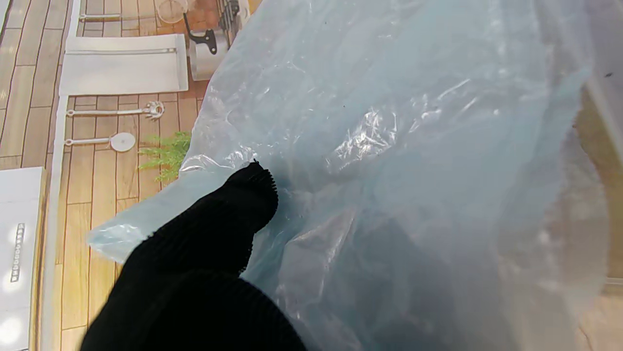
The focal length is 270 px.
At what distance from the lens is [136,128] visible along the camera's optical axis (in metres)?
0.387

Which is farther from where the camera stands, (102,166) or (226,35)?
(226,35)

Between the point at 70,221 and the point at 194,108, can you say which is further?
the point at 194,108

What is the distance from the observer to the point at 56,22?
42.0cm

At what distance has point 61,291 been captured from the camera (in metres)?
0.306

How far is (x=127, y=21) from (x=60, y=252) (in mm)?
377

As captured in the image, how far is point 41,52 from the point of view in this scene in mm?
398

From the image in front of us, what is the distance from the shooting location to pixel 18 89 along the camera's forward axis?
373 millimetres

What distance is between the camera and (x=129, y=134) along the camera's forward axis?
382 mm

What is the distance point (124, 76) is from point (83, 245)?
0.846ft

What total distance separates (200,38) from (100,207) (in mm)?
310

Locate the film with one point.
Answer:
[388,146]

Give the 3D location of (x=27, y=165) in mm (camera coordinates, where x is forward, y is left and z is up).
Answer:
(342, 363, 25)

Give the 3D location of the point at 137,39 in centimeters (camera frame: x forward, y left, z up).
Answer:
(43.6, 27.7, 23.9)

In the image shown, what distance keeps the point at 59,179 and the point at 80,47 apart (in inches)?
8.68

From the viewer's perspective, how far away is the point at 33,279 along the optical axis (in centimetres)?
30.3

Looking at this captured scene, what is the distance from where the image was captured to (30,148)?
35.0 centimetres

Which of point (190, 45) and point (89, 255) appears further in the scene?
point (190, 45)
